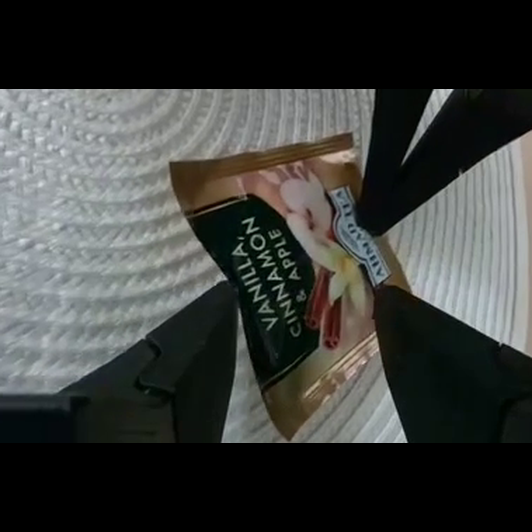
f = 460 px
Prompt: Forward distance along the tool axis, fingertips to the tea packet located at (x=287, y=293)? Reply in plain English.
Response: That'd be 1.7 centimeters.

